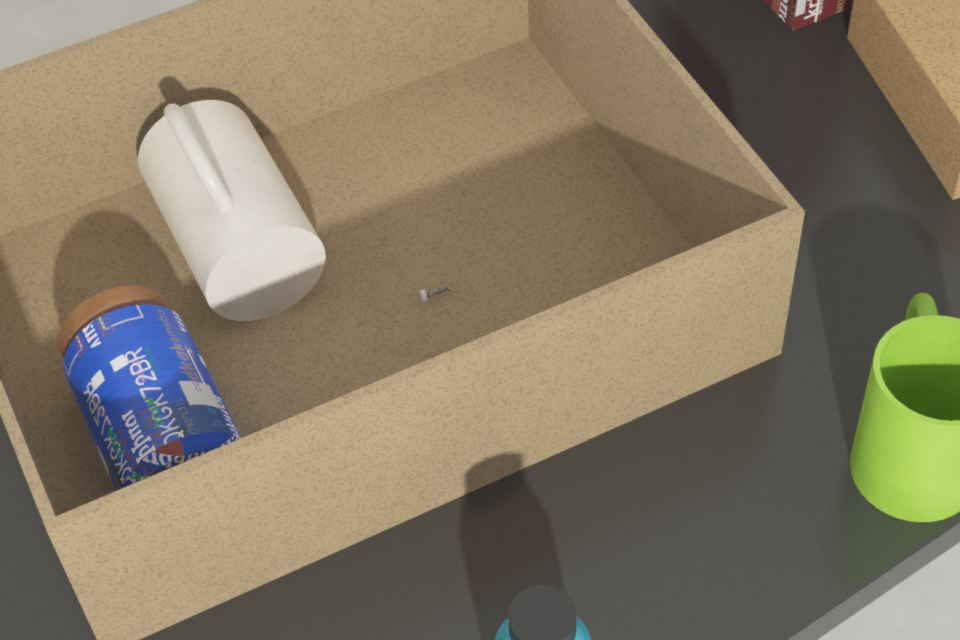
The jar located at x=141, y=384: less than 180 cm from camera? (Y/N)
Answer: Y.
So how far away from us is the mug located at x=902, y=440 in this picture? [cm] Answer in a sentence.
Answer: The mug located at x=902, y=440 sits about 83.8 cm away.
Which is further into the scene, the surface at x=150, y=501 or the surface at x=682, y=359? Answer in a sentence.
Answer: The surface at x=682, y=359 is more distant.
